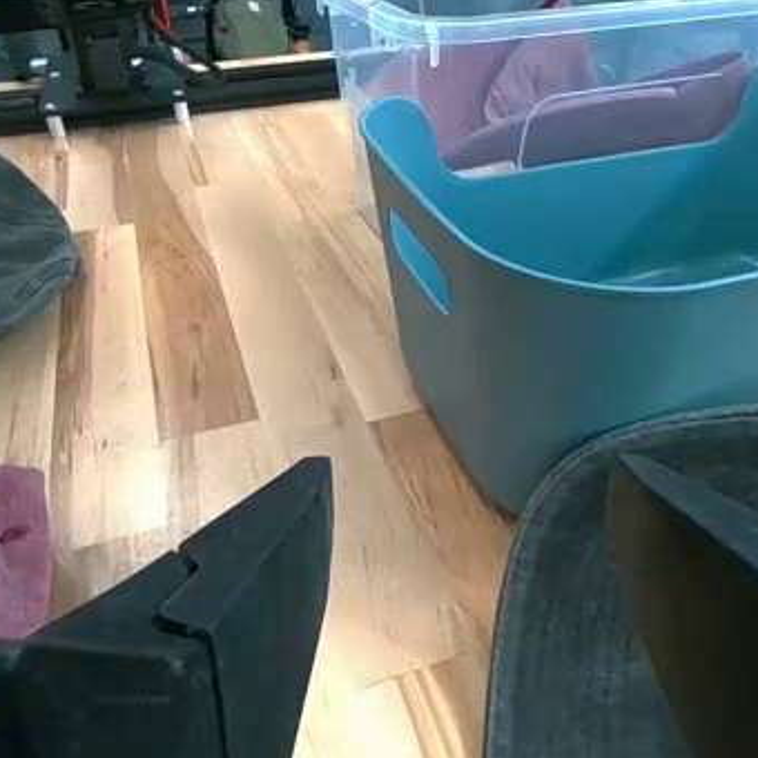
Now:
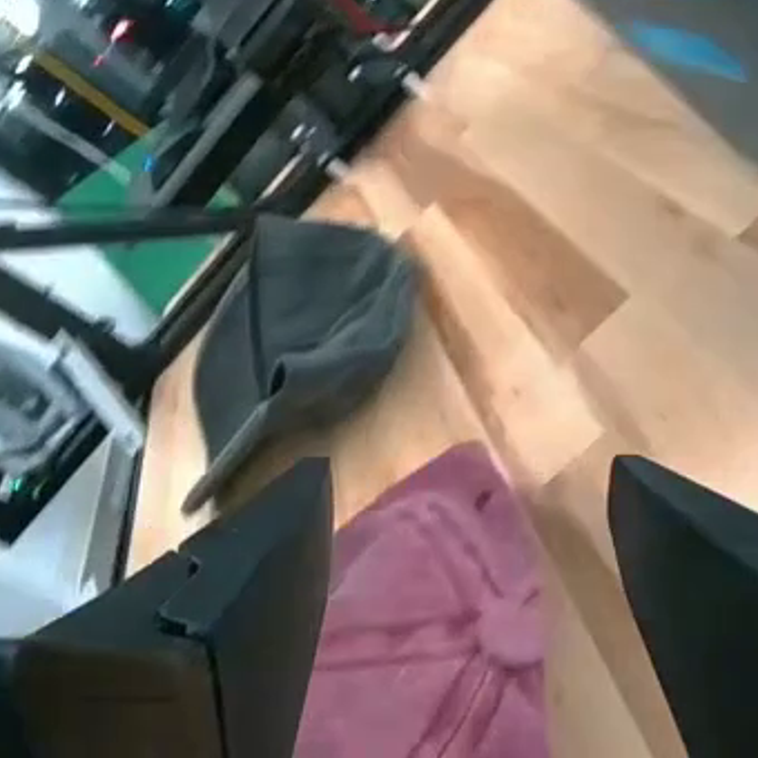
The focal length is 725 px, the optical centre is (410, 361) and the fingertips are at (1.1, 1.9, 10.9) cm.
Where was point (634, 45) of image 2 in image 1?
[381, 228]
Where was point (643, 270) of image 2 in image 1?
[281, 402]
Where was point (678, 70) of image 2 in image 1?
[401, 270]
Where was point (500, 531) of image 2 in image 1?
[13, 576]
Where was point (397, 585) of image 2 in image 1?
out of view
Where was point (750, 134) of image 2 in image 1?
[421, 355]
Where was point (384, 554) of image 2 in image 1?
out of view
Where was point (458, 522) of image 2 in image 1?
out of view
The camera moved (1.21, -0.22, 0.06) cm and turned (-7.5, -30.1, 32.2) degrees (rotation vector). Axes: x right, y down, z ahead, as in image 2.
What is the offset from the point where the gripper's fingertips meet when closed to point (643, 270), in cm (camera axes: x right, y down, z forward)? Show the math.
In image 1: (281, 402)
Lens distortion: small
Corrected for the turn = (281, 402) rotated by (7.5, 30.1, -32.2) degrees = (670, 265)
Parallax in x = 670 - 643 = 27 px
Pixels from centre = 670 - 410 = 260 px
Depth = (focal length * move right - pixels from centre * move ahead) / parallax = (725 * 1.21 - 260 * 0.06) / 27 = (877.25 - 15.6) / 27 = 861.65 / 27 = 31.9 cm
Right of the camera = (x - centre x) * depth / focal length = (643 - 410) * 31.9 / 725 = 10.3 cm
Down from the camera = (y - centre y) * depth / focal length = (270 - 361) * 31.9 / 725 = -4.0 cm
From the fingertips = (right, down, depth) - fingertips = (10.3, -4.0, 31.9) - (1.1, 1.9, 10.9) = (9.2, -5.9, 21.0) cm
Between the fingers? no
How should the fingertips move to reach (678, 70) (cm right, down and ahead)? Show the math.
In image 1: (401, 270)
Lens distortion: small, but there's too little parallax to triangulate reliably
Estimated depth ~ 24.6 cm
Right of the camera ~ 9.2 cm
Down from the camera ~ -10.0 cm
From the fingertips = (right, down, depth) - fingertips = (9.2, -10.0, 24.6) - (1.1, 1.9, 10.9) = (8.1, -11.9, 13.7) cm
Between the fingers? no
